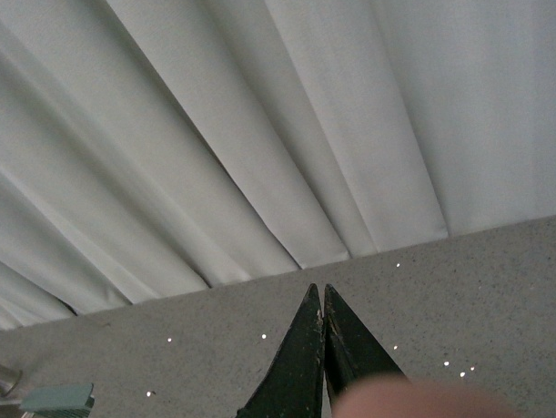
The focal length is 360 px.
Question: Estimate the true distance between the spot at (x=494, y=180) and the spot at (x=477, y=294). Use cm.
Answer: About 13.5 centimetres.

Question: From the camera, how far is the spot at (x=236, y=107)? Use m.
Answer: About 0.376 metres.

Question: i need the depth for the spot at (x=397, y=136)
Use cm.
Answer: 38.1 centimetres.

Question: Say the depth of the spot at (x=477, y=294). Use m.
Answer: Somewhere near 0.413 metres.

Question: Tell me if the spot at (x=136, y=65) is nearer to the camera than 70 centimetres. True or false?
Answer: True.

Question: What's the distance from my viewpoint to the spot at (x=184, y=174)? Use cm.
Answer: 45.8 centimetres or so.

